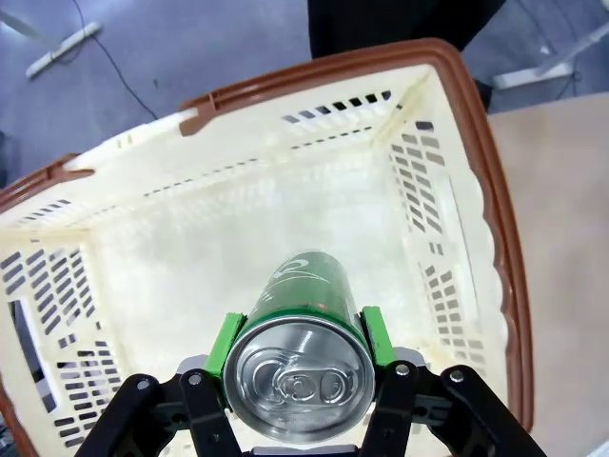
Input: Checking: how far is the spot at <153, 298> from my camera right now (cm)? A rough figure will do. Number only.
Output: 37
Input: Checking: how far is the spot at <73, 102> from my camera right now (cm)? A rough figure will do. Number only.
Output: 124
Input: Checking: how far is the spot at <15, 187> from my camera right now (cm)? A rough figure will do. Number only.
Output: 17
Input: Checking: how far is the spot at <128, 37> from my camera right now (cm)? A rough figure will do. Number only.
Output: 122
Input: Checking: how far is the spot at <520, 126> from my camera right now (cm)? A rough figure will do. Number only.
Output: 35
Input: Checking: how far is the spot at <326, 92> from my camera right now (cm)? A rough figure will do. Number only.
Output: 18
Input: Quick one: depth of the spot at <232, 271> (cm)? A rough figure will do. Number only.
Output: 37
